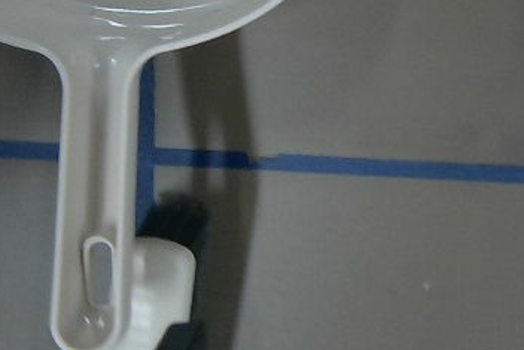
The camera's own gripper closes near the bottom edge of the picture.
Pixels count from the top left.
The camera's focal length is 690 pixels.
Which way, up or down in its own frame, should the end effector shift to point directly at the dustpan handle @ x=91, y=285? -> Down.
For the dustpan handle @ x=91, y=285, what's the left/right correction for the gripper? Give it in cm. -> Left by 13.0 centimetres.
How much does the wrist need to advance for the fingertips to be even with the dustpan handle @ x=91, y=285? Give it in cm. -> 13.0 centimetres.
